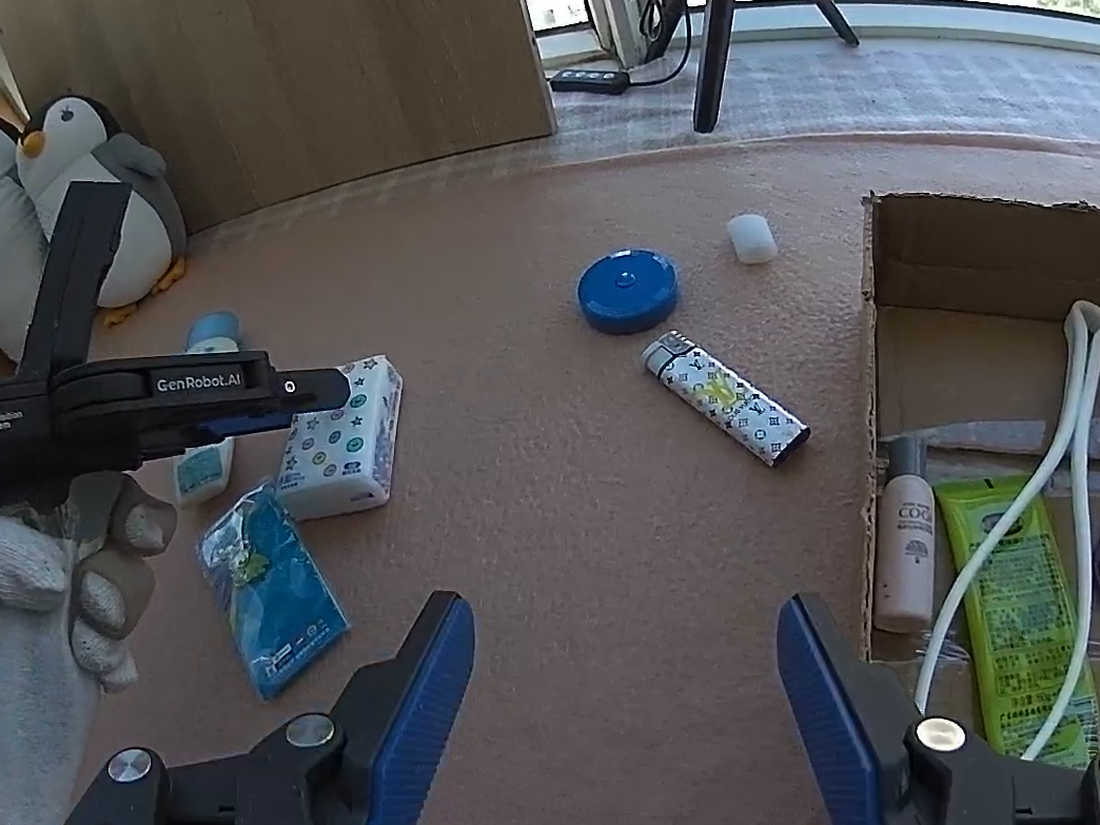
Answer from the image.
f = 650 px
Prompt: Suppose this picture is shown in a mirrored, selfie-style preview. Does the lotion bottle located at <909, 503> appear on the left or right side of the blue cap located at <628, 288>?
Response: left

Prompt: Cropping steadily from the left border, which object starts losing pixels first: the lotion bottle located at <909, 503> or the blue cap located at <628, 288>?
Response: the blue cap

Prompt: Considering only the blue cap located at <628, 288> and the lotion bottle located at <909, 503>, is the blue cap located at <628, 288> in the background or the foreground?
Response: the background

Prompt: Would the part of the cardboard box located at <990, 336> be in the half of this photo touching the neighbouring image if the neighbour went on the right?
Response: yes

